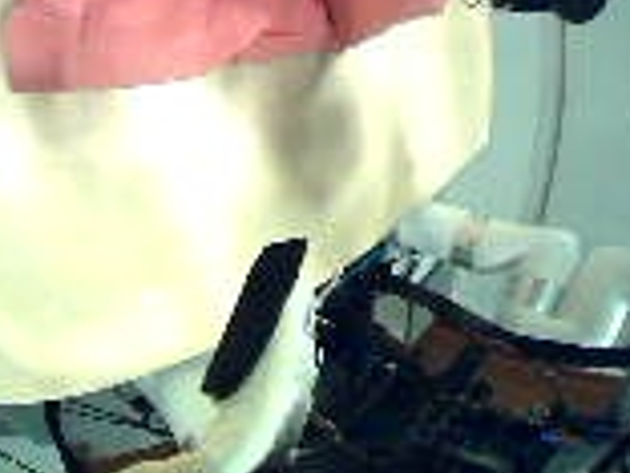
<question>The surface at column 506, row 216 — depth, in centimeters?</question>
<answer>~132.4 centimeters</answer>
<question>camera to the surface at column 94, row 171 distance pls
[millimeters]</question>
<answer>~187 millimeters</answer>
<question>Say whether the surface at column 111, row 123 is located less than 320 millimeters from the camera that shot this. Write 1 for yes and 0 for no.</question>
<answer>1</answer>
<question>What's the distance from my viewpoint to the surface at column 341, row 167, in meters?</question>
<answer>~0.362 meters</answer>
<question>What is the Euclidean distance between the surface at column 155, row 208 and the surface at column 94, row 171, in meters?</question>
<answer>~0.057 meters</answer>
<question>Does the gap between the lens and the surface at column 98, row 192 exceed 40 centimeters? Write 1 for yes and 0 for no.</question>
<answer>0</answer>
